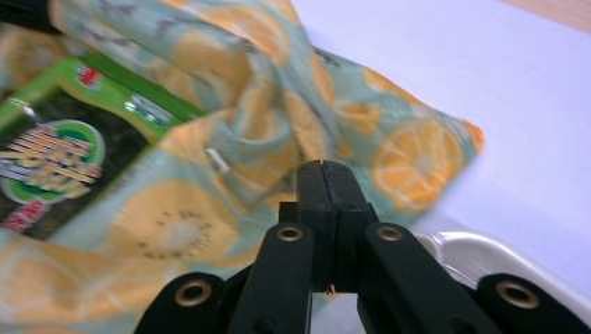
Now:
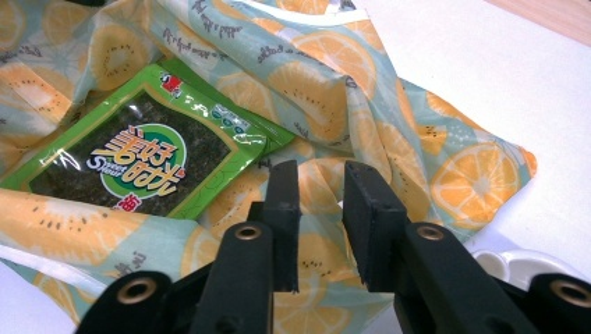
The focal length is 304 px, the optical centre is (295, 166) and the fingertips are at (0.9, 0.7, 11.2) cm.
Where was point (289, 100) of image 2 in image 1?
[197, 78]
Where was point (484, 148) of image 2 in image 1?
[422, 123]
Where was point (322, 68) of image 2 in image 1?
[220, 33]
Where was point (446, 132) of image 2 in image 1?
[379, 109]
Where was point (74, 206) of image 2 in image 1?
out of view
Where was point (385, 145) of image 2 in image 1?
[288, 117]
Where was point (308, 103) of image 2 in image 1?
[212, 76]
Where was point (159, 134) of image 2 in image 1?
[73, 131]
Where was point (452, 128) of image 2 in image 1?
[386, 104]
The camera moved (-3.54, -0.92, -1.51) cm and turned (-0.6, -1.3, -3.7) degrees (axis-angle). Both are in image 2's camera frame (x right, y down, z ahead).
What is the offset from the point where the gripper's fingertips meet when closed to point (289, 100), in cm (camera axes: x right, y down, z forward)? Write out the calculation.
Same point in image 1: (197, 78)
Lens distortion: small
Without the rotation = (197, 78) rotated by (0.6, 1.3, 3.7) degrees = (210, 69)
Disparity in x = 210 - 289 = -79 px
Pixels from centre = 210 - 295 = -85 px
Depth = (focal length · move right - pixels from centre · move ahead) / disparity = (304 · (-3.54) - (-85) · (-1.51)) / (-79) = (-1076.16 - 128.35) / (-79) = -1204.51 / (-79) = 15.2 cm
Right of the camera = (x - centre x) · depth / focal length = (289 - 295) · 15.2 / 304 = -0.3 cm
Down from the camera = (y - centre y) · depth / focal length = (100 - 166) · 15.2 / 304 = -3.3 cm
From the fingertips = (right, down, depth) - fingertips = (-0.3, -3.3, 15.2) - (0.9, 0.7, 11.2) = (-1.2, -4.0, 4.0) cm
Between the fingers? no
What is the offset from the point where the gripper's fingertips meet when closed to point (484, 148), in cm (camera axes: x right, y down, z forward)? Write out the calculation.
Same point in image 1: (422, 123)
Lens distortion: small
Without the rotation = (422, 123) rotated by (0.6, 1.3, 3.7) degrees = (433, 128)
Disparity in x = 433 - 484 = -51 px
Pixels from centre = 433 - 295 = 138 px
Depth = (focal length · move right - pixels from centre · move ahead) / disparity = (304 · (-3.54) - 138 · (-1.51)) / (-51) = (-1076.16 - (-208.38)) / (-51) = -867.78 / (-51) = 17.0 cm
Right of the camera = (x - centre x) · depth / focal length = (484 - 295) · 17.0 / 304 = 10.6 cm
Down from the camera = (y - centre y) · depth / focal length = (148 - 166) · 17.0 / 304 = -1.0 cm
From the fingertips = (right, down, depth) - fingertips = (10.6, -1.0, 17.0) - (0.9, 0.7, 11.2) = (9.7, -1.7, 5.8) cm
Between the fingers? no
